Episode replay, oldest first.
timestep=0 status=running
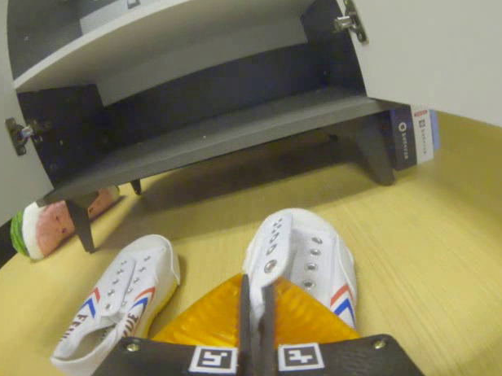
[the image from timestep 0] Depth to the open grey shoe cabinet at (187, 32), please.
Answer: 12.7 inches
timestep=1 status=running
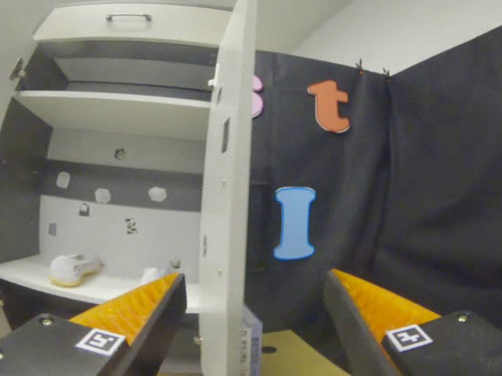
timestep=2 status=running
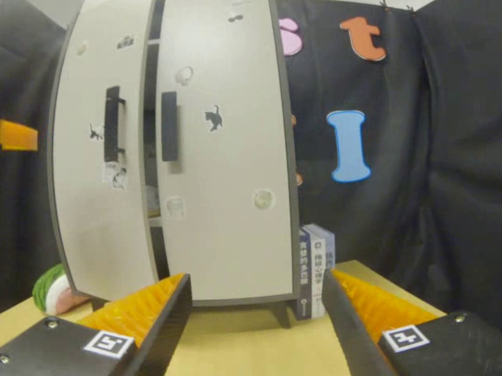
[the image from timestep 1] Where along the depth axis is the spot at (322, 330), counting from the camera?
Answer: 37.0 inches
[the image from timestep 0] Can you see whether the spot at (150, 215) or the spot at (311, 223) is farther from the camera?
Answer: the spot at (150, 215)
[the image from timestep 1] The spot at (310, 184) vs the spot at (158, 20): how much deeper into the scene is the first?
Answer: 18.8 inches
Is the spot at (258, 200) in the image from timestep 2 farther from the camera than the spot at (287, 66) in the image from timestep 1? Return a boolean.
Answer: false
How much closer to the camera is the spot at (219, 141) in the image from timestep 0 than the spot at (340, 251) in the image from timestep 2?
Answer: 28.2 inches
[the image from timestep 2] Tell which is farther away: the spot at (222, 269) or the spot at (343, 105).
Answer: the spot at (343, 105)
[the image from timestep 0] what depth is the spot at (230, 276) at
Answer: 9.6 inches
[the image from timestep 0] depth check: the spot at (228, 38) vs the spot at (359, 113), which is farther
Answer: the spot at (228, 38)
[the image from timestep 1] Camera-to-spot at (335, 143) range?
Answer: 39.1 inches
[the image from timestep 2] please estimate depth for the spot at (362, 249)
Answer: 38.8 inches
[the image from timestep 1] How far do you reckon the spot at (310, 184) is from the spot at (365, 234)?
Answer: 13.5 inches
